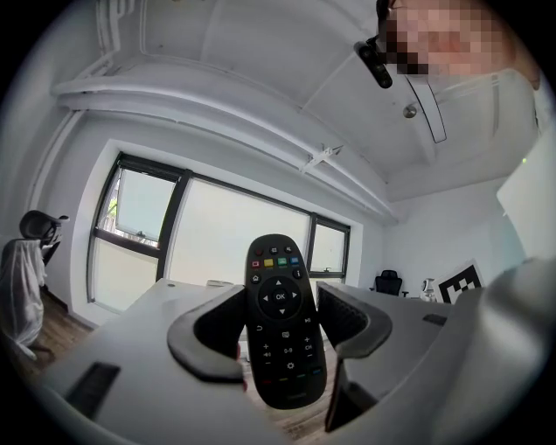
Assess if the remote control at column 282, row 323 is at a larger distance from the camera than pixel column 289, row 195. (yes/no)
no
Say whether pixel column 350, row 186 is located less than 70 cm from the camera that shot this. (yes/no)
no
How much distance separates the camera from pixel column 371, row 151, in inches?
I'd say 82.2 in.
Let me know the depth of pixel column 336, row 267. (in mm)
The depth is 2075 mm.
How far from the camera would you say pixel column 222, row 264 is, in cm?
About 133.0 cm from the camera.
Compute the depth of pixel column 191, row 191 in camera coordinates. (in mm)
1256 mm from the camera.
